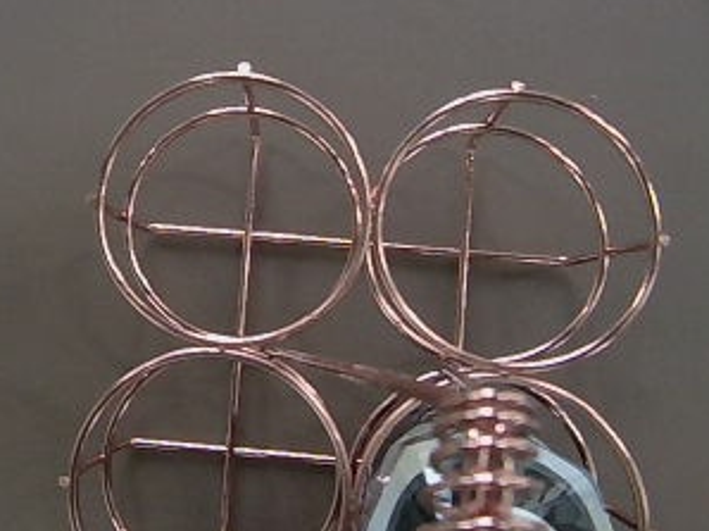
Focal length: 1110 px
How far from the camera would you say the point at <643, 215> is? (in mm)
From the viewpoint of this photo, the point at <643, 215> is 471 mm away.
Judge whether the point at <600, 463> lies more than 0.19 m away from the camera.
yes
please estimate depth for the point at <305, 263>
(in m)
The estimated depth of the point at <305, 263> from the camera is 0.461 m.
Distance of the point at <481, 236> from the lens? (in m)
The z-distance from the camera to the point at <481, 236> is 0.467 m.
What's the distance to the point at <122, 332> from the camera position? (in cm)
Measured from the camera, the point at <122, 332> is 45.4 cm away.
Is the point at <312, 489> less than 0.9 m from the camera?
yes
